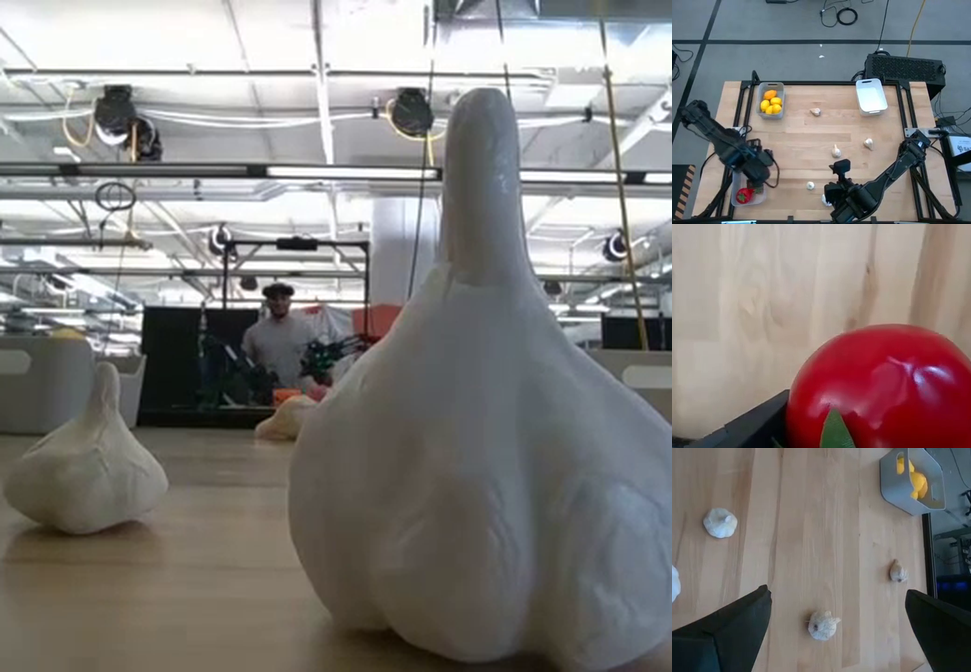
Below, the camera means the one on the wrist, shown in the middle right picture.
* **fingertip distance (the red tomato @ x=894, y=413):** 39 mm.
